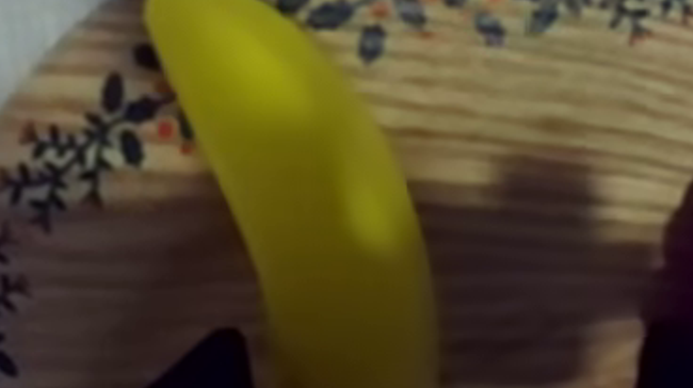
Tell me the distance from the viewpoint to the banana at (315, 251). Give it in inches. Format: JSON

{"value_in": 5.2}

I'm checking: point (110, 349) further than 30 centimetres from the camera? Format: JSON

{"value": false}

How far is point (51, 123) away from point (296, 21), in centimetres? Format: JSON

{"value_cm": 5.8}

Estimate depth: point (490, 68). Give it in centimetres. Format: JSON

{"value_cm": 15.1}

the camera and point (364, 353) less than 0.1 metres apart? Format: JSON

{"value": false}

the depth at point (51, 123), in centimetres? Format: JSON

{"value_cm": 15.0}

